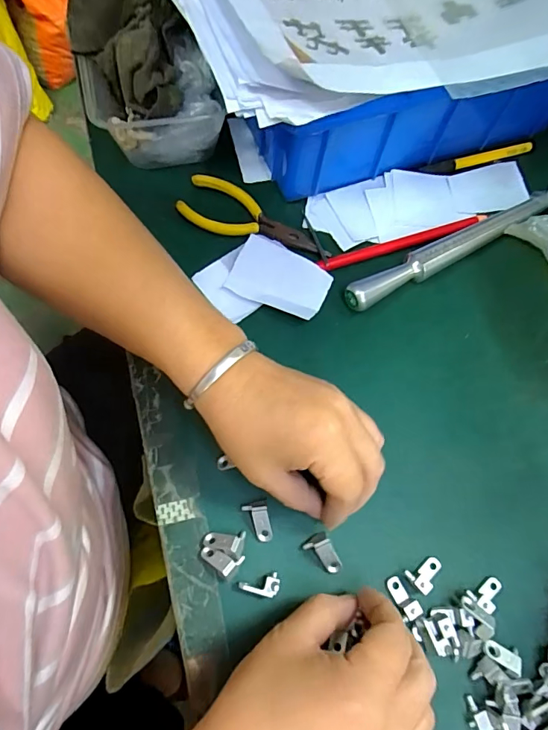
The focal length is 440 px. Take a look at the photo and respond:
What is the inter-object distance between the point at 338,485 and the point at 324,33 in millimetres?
286

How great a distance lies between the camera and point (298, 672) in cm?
19.9

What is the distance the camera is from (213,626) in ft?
0.848

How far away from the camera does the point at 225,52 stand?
0.282m

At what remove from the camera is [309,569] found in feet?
0.897

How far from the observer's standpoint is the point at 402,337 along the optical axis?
0.336 meters

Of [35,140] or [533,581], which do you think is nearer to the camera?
[35,140]

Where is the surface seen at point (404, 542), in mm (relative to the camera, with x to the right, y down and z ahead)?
(84, 115, 285)

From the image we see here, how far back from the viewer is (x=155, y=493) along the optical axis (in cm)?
28.4

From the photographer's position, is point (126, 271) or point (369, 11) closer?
point (126, 271)

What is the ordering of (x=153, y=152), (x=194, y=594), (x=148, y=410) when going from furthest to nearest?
(x=153, y=152) > (x=148, y=410) > (x=194, y=594)

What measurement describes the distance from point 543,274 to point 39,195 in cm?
37.6

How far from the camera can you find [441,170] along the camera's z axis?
1.280ft

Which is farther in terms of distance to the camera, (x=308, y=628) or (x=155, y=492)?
(x=155, y=492)

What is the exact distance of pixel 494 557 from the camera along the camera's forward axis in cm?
28.4

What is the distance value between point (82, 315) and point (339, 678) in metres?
0.231

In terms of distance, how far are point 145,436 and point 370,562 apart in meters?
0.168

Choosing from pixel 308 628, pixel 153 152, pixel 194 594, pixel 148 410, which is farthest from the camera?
pixel 153 152

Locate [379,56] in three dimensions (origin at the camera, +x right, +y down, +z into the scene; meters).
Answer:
(0.070, -0.204, 0.292)

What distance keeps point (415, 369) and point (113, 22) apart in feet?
1.153

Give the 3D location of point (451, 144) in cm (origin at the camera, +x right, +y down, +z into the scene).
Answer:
(15.1, -18.8, 37.7)

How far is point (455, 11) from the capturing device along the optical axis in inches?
12.57

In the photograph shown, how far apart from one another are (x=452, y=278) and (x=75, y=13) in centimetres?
35.3
